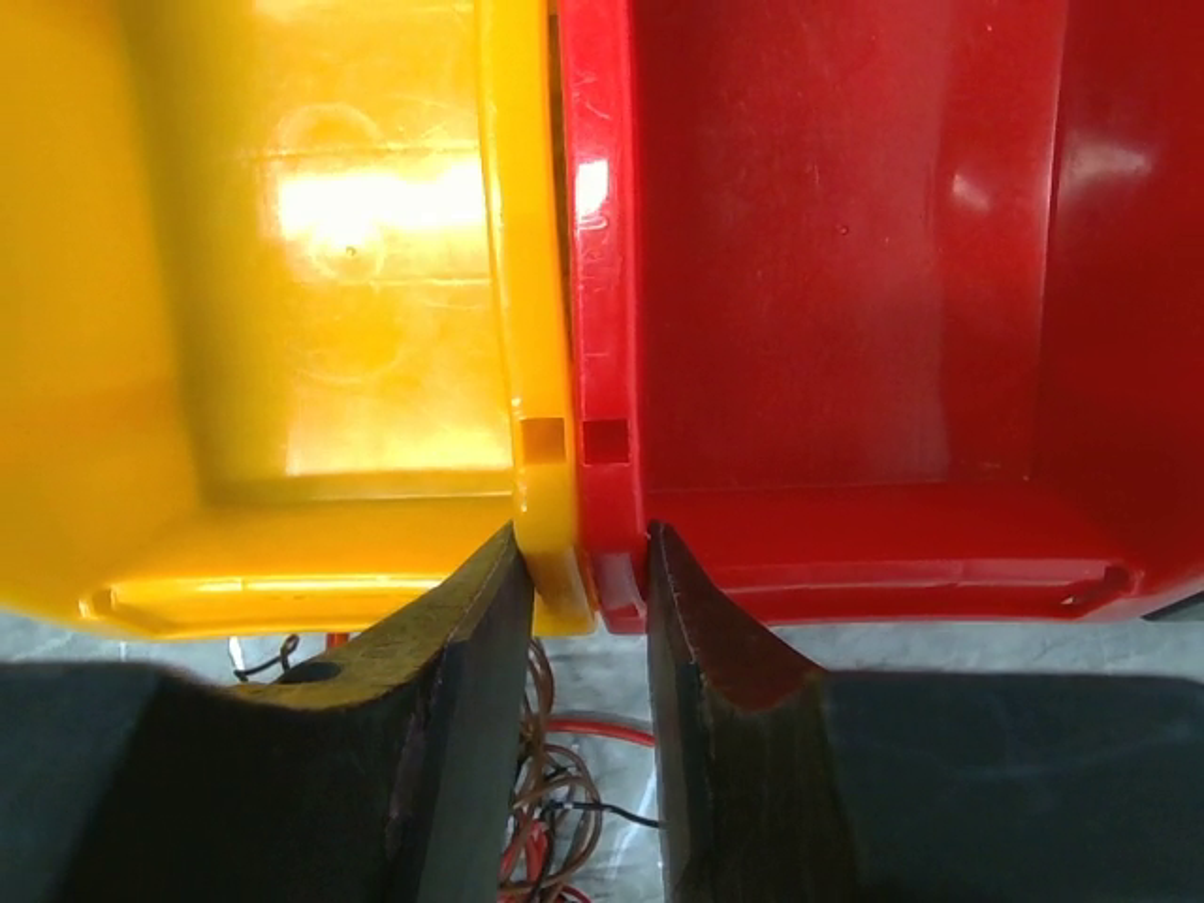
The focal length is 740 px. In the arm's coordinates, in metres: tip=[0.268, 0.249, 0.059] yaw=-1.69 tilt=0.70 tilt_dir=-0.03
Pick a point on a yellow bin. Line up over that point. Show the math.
Yellow bin: at (286, 358)
Where the gripper would land: (589, 540)
Offset right in the picture ≈ -0.084 m
Offset up in the picture ≈ 0.033 m
Picture right, in the arm's axes = (cos(yaw), sin(yaw)) = (cos(-1.69), sin(-1.69)) = (-0.119, -0.993)
Picture up, in the arm's axes = (-sin(yaw), cos(yaw)) = (0.993, -0.119)
Move = offset right · picture right + offset up · picture up = -0.084 · (-0.119, -0.993) + 0.033 · (0.993, -0.119) = (0.043, 0.079) m
Target = tip + move = (0.268, 0.249) + (0.043, 0.079) = (0.311, 0.328) m
Distance to move = √(0.043² + 0.079²) = 0.090 m
Lined up before moving (within 0.02 m)? 0.090 ≥ 0.02, so no
